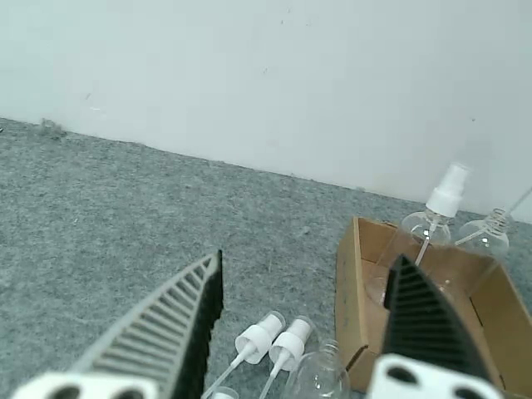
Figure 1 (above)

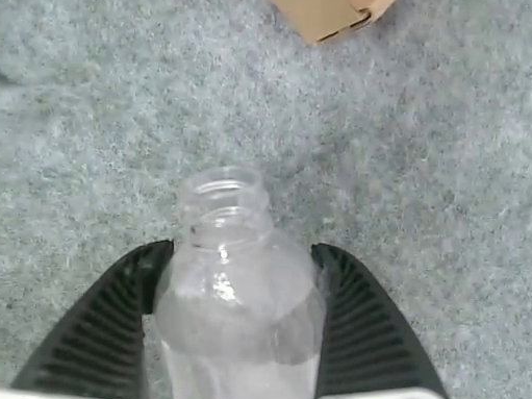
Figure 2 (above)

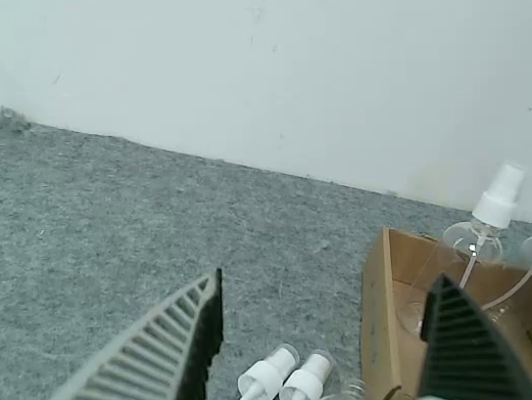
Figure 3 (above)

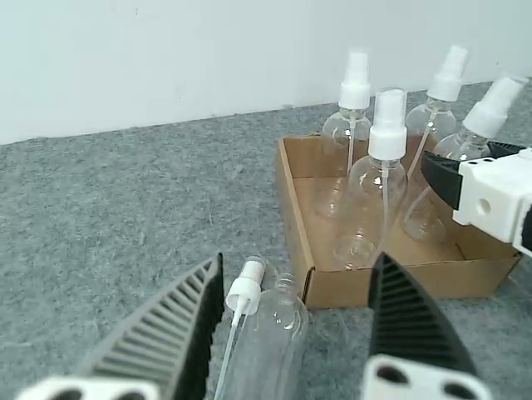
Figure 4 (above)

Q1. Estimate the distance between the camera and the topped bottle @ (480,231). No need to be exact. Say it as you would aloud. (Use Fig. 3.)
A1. Thirty-seven centimetres.

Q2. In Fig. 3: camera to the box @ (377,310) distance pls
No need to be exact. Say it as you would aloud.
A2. Thirty-nine centimetres.

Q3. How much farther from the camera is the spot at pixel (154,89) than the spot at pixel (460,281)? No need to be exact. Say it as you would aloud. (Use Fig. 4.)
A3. Seventeen centimetres.

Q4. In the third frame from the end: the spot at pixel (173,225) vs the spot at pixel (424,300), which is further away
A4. The spot at pixel (424,300).

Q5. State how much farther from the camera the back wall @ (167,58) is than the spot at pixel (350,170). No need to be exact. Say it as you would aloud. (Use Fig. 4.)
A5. Sixteen centimetres.

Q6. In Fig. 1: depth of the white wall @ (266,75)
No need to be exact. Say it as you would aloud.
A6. Fifty-four centimetres.

